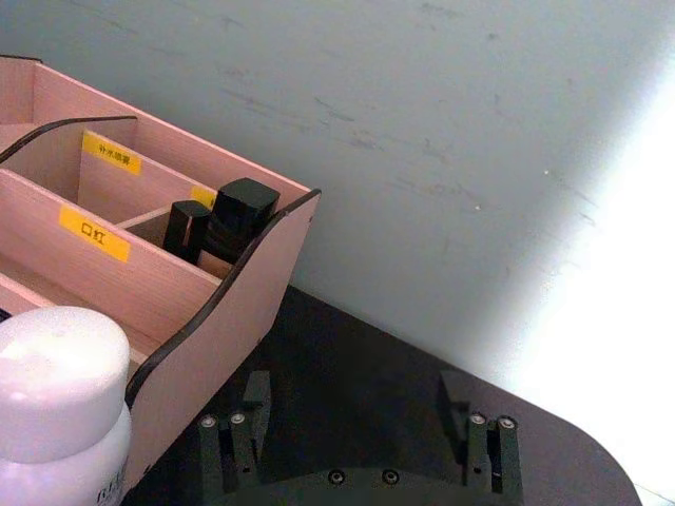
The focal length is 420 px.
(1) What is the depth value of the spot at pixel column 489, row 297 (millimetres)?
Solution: 405 millimetres from the camera.
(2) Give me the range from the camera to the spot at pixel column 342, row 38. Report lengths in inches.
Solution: It's about 14.2 inches away.
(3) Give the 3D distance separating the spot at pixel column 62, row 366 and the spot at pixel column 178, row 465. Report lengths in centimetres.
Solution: Around 17.2 centimetres, point to point.
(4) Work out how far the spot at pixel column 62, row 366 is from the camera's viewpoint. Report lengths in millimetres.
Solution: Roughly 106 millimetres from the viewpoint.
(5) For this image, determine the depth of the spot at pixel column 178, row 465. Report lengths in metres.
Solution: It's roughly 0.246 metres from the lens.
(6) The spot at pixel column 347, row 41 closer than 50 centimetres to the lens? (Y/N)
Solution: Y
